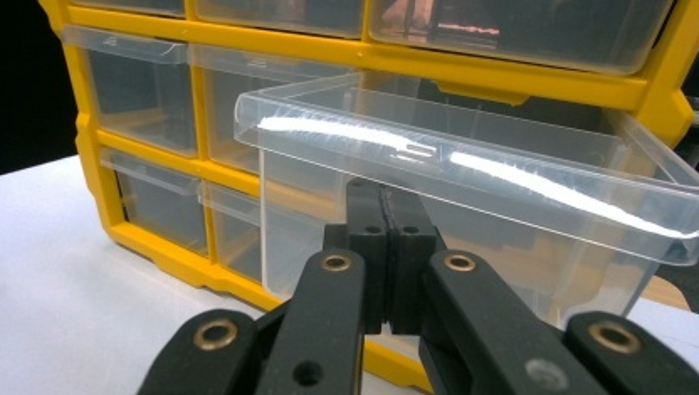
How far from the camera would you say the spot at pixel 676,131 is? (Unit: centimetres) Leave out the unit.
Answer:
13.5
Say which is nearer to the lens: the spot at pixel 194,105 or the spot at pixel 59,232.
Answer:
spot at pixel 194,105
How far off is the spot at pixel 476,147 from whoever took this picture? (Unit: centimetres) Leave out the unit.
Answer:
8.9
